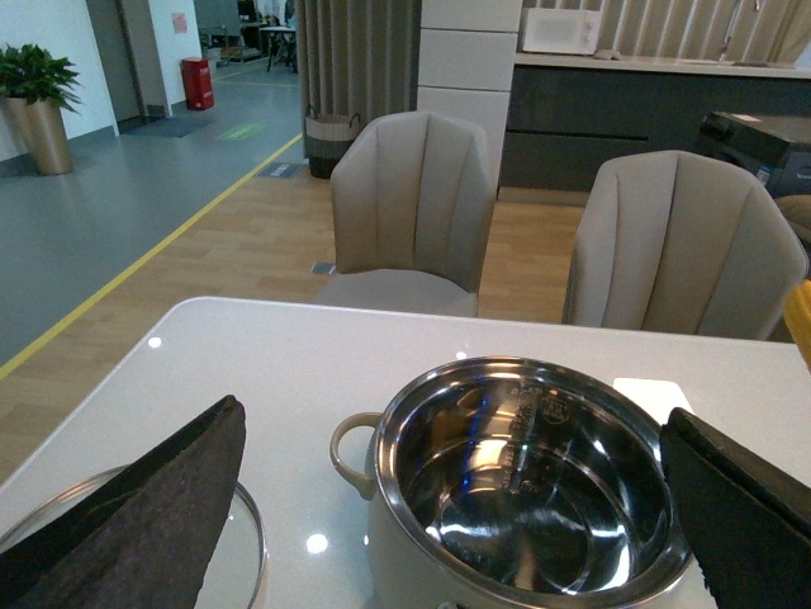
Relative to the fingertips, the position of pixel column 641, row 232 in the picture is higher.
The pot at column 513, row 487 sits 15.6 in from the gripper's fingertips.
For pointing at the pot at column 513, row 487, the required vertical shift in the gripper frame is down.
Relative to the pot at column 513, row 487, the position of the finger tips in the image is higher.
